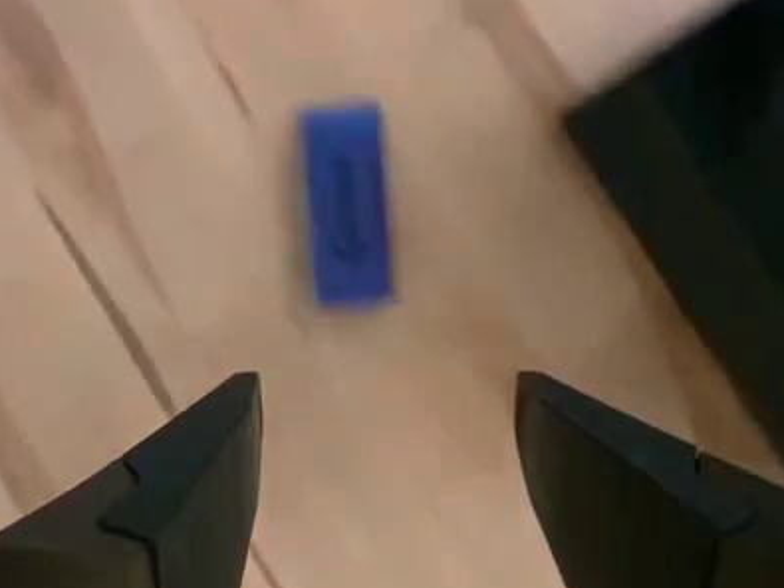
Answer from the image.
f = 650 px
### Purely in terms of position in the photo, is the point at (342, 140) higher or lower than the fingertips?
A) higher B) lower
A

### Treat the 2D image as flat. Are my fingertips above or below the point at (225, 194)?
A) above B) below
B

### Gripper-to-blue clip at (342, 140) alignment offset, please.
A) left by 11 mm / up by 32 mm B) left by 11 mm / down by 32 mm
A

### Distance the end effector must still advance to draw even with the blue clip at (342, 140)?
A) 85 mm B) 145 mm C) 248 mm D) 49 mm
A

